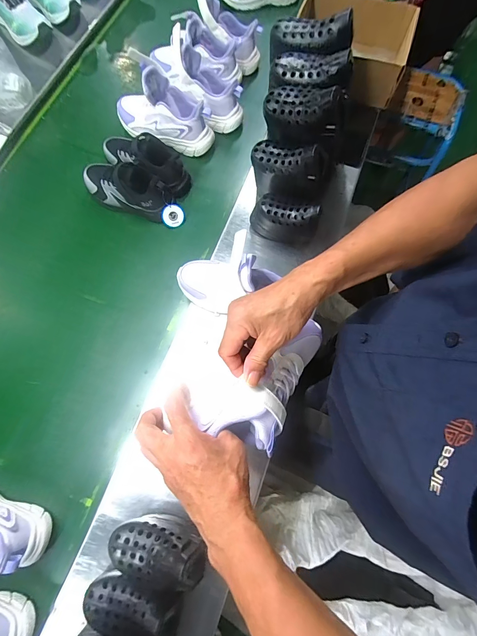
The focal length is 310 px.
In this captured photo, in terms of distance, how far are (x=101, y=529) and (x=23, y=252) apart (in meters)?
0.572

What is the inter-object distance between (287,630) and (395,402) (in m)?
0.190

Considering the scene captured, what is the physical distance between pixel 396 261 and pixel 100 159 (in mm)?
731

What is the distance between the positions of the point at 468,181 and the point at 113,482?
0.633 m

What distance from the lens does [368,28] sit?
2.546 ft

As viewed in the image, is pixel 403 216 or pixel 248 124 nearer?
pixel 403 216

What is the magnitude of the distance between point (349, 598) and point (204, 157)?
1054mm

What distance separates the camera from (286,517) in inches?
26.94

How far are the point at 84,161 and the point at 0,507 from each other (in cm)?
72.4

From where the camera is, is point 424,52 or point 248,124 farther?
point 424,52

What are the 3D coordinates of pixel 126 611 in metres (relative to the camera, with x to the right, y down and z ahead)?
(-0.146, 0.382, 0.408)

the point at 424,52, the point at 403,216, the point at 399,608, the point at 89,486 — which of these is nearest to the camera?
the point at 403,216

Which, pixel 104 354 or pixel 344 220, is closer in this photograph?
pixel 104 354

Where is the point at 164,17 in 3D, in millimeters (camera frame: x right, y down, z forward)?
(-216, -872, 911)

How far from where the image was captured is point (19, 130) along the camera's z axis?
2.387 feet

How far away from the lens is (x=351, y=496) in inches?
14.84

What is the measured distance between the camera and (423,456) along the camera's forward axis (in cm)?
21.0

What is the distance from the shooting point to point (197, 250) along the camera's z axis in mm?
687

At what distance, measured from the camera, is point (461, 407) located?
0.672ft

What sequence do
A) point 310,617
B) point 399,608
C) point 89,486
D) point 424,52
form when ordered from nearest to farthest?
1. point 310,617
2. point 89,486
3. point 399,608
4. point 424,52

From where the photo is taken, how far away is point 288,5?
911 mm

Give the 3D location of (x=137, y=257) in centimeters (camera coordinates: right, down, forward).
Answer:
(-21.7, -13.0, 67.6)

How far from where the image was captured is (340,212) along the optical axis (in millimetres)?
716
